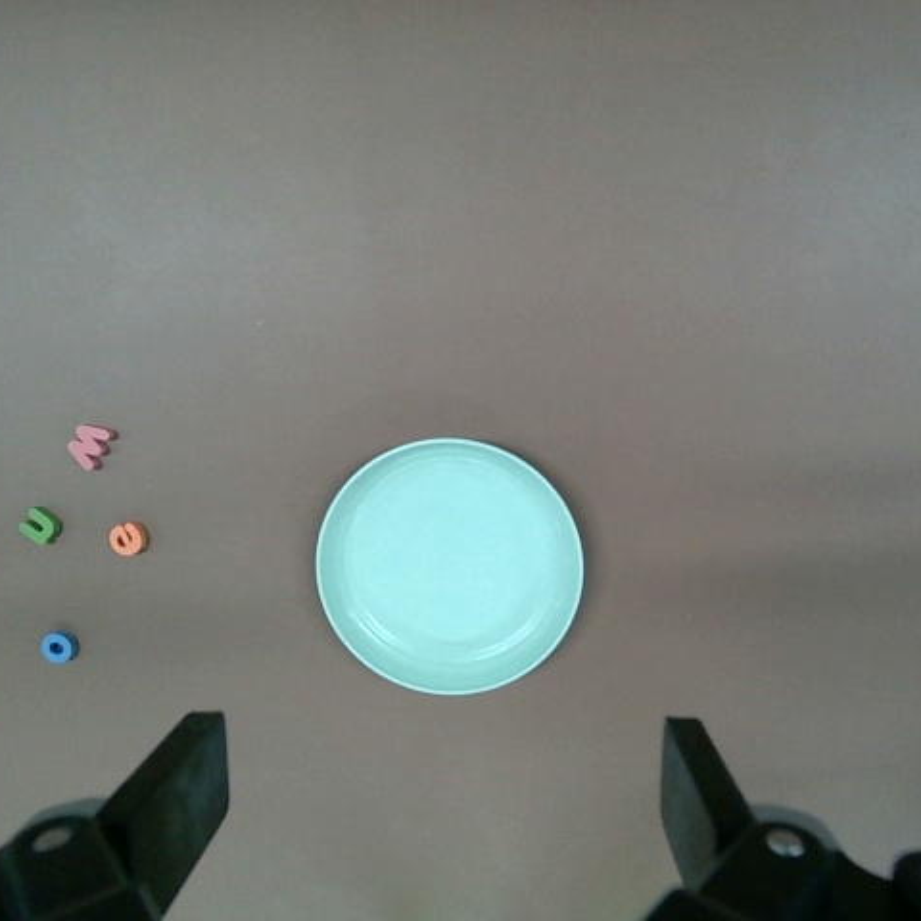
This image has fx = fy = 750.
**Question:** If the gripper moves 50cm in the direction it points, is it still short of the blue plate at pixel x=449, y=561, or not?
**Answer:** No.

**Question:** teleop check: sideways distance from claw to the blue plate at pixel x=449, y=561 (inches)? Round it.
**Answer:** left 1

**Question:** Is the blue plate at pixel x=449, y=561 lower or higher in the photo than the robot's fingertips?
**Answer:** Higher.

